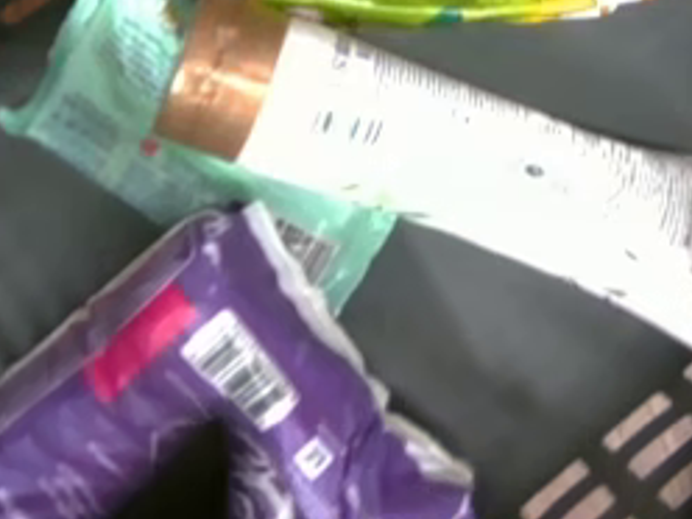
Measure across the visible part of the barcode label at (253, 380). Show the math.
Physical span ≈ 3.2 cm
Endpoints: (201, 328), (286, 413)
Span in the image = √((286 − 201)² + (413 − 328)²) = 120 px
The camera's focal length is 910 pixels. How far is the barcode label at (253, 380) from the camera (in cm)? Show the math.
Depth = focal length × physical span / span in the image = 910 × 3.2 / 120 = 24.3 cm
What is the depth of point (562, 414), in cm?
31.9
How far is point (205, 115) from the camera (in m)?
0.25
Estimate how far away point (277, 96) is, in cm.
25.5
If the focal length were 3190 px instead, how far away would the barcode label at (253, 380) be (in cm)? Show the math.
Depth = focal length × physical span / span in the image = 3190 × 3.2 / 120 = 85.1 cm
